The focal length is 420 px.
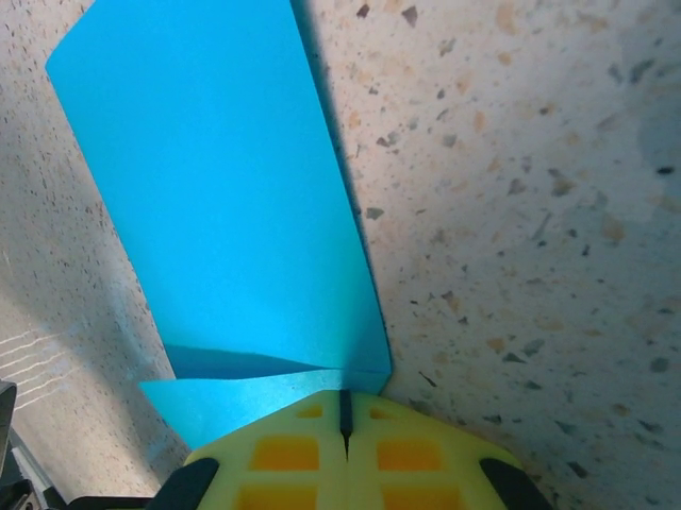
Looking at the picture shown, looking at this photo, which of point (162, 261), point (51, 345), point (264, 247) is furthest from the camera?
point (51, 345)

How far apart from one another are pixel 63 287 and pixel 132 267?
0.10 m

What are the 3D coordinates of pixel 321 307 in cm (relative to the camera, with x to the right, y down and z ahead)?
(-0.4, 1.0, 9.1)

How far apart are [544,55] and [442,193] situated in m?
0.02

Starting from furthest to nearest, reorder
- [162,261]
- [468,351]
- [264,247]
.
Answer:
[162,261], [264,247], [468,351]

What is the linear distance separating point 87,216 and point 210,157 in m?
0.09

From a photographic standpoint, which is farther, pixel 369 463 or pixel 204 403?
pixel 204 403

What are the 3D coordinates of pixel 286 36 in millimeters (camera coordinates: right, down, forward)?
(-10, -40, 75)

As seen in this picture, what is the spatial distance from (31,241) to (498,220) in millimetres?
253

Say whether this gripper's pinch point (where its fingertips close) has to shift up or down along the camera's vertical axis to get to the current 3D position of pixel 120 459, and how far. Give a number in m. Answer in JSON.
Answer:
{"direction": "down", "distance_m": 0.084}

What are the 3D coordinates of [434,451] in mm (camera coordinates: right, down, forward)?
(15, 31, 68)

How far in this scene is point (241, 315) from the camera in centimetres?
11.2

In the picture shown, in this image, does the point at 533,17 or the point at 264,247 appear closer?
the point at 533,17

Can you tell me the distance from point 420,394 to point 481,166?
0.147 ft

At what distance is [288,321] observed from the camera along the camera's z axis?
0.327 ft

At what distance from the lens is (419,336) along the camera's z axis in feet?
0.25

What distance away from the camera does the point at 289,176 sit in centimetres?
8.5

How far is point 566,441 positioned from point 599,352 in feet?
0.06

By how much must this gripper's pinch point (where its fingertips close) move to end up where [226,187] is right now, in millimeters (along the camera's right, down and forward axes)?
(-29, -52, 6)

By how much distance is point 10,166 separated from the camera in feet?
0.68

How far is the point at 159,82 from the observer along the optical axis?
0.341 ft

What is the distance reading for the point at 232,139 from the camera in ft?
0.30

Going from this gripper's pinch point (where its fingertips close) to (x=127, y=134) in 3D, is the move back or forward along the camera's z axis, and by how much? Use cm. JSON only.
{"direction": "forward", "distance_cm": 2.9}

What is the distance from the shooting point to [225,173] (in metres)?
0.10

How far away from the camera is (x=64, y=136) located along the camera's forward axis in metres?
0.15

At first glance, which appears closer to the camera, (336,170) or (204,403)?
(336,170)

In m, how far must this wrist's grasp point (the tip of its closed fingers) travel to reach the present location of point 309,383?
0.01
